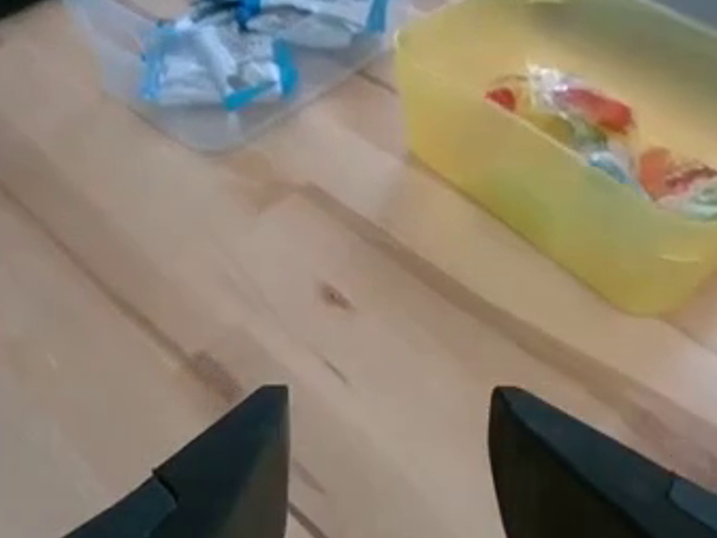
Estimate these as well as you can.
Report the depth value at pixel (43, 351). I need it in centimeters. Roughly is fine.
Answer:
31 centimeters
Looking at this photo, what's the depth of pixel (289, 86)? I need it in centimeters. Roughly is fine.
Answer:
42 centimeters
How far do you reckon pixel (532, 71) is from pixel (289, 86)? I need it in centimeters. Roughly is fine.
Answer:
14 centimeters
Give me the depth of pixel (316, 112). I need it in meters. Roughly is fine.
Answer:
0.42 meters
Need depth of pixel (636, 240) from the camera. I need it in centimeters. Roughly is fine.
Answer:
28 centimeters
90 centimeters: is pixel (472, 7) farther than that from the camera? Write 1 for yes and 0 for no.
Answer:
0
